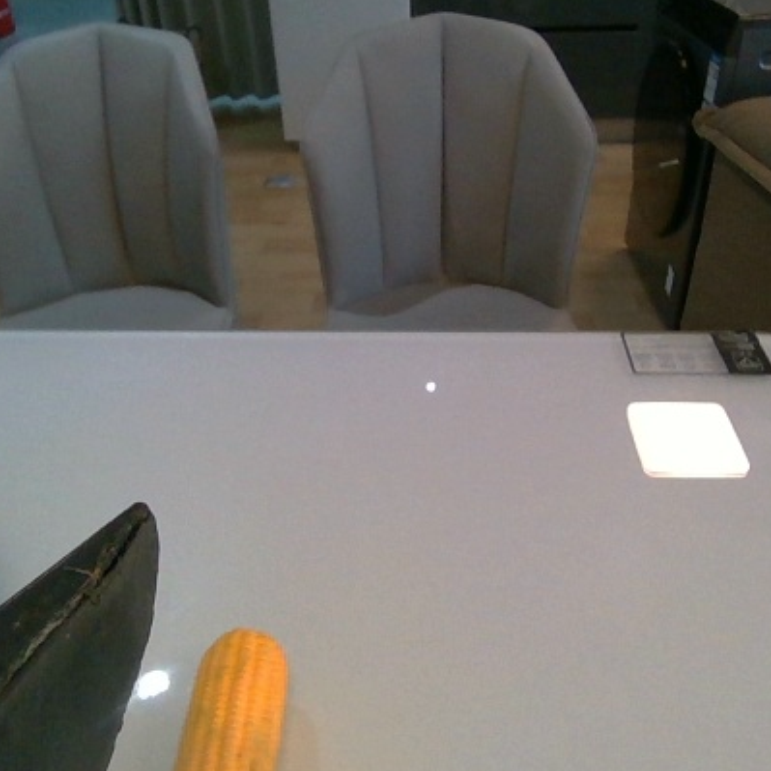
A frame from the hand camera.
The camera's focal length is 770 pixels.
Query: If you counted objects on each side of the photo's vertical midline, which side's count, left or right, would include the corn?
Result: left
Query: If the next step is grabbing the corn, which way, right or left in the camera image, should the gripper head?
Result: left
